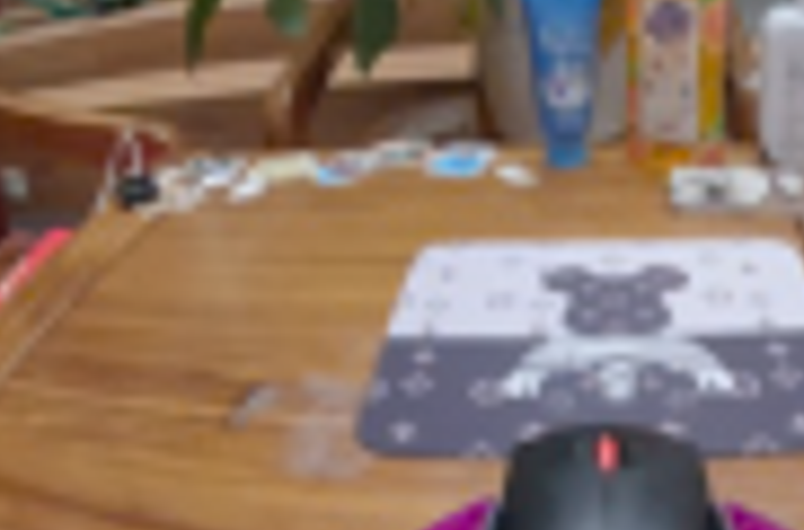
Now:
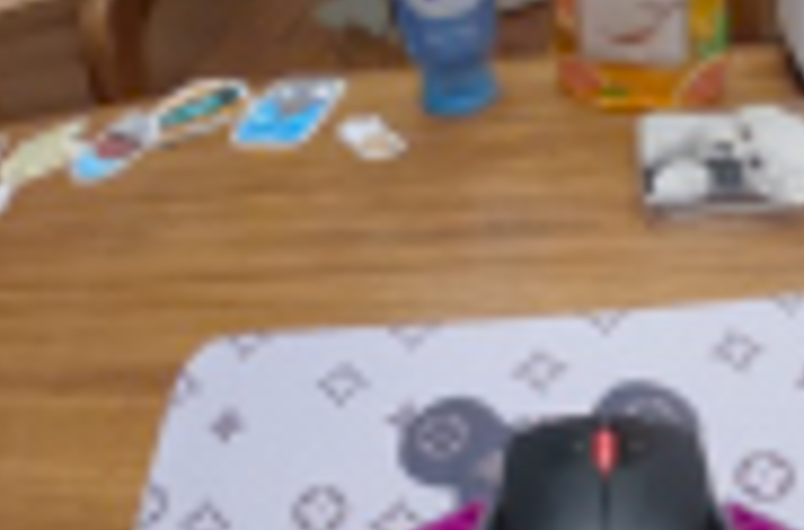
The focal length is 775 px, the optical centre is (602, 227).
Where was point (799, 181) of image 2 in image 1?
[753, 197]
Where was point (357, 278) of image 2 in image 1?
[515, 227]
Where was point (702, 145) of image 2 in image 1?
[703, 182]
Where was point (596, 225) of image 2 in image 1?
[643, 213]
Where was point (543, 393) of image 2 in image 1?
[613, 266]
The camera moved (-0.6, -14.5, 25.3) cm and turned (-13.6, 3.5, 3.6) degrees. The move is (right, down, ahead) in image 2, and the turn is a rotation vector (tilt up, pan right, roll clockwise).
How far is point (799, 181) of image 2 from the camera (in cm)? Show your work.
Same point in image 1: (753, 197)
Lens distortion: small
Corrected for the turn = (753, 197) rotated by (13.6, -3.5, -3.6) degrees = (701, 0)
Disparity in y = 0 − 181 = -181 px
Pixels from centre = 0 − 227 = -227 px
Depth = (focal length × move down − pixels from centre × move ahead) ÷ disparity = (775 × (-14.5) − (-227) × 25.3) ÷ (-181) = (-11237.5 − (-5743.1)) ÷ (-181) = -5494.4 ÷ (-181) = 30.4 cm
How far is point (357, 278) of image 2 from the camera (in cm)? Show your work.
Same point in image 1: (515, 227)
Lens distortion: too large to triangulate
Depth by eye ≈ 28.6 cm
